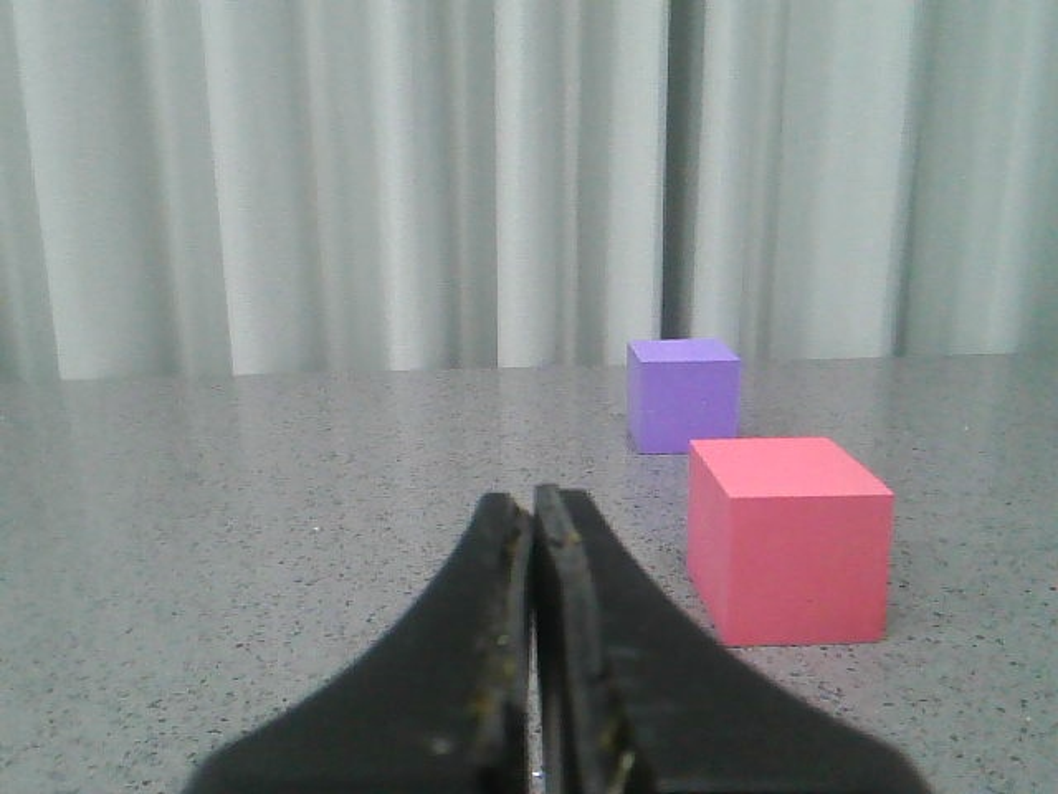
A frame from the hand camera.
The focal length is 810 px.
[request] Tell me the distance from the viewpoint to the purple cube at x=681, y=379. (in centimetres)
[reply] Roughly 49.2 centimetres.
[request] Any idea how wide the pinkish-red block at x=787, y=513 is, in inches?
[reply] Somewhere near 3.2 inches.
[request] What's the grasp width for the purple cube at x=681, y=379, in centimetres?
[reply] Around 6.6 centimetres across.
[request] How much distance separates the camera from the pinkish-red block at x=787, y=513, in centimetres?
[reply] About 29.2 centimetres from the camera.
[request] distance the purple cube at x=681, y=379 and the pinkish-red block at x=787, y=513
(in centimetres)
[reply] approx 20.5 centimetres
